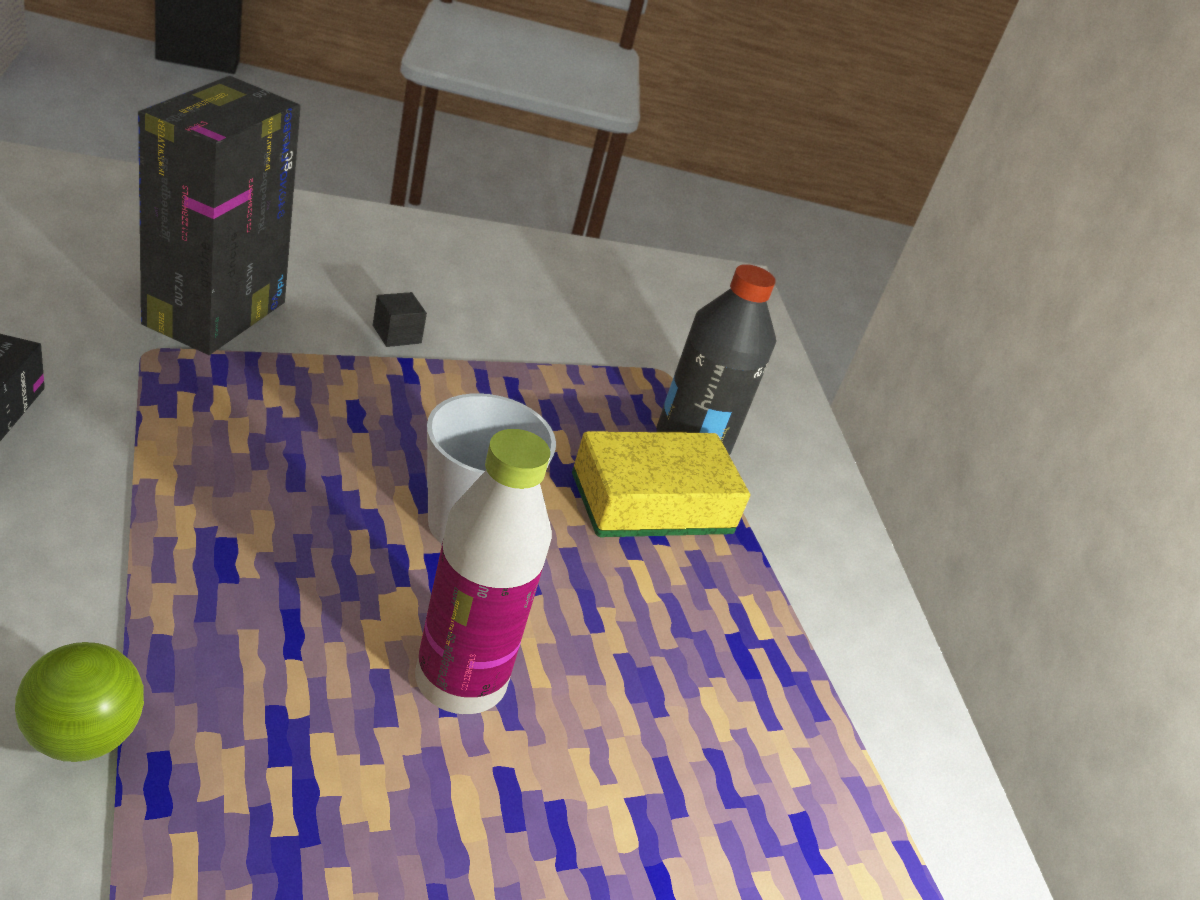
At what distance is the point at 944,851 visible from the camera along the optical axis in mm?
631

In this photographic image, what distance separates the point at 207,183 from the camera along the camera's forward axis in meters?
0.730

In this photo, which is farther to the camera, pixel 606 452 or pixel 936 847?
pixel 606 452

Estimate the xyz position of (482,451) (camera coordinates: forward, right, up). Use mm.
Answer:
(741, -79, -1)

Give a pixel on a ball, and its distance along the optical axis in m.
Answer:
(79, 701), 0.511 m

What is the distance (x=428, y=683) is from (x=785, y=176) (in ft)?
8.750

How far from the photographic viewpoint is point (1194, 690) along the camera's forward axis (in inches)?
28.66

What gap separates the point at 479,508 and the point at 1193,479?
50.6cm

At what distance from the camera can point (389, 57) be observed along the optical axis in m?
2.878

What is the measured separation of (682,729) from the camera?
65.0cm

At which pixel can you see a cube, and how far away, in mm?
[399, 319], 867 mm

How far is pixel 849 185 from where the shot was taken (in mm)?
3068

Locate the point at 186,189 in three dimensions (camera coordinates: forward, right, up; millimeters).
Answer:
(739, -277, 174)

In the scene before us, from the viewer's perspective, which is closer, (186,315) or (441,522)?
(441,522)

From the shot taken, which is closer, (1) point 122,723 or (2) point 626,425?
(1) point 122,723

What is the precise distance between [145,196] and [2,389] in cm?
16.4

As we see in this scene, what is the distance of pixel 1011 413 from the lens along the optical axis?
95.7 cm

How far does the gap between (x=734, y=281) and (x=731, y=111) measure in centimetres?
230.9

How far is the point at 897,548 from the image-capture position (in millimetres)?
1118
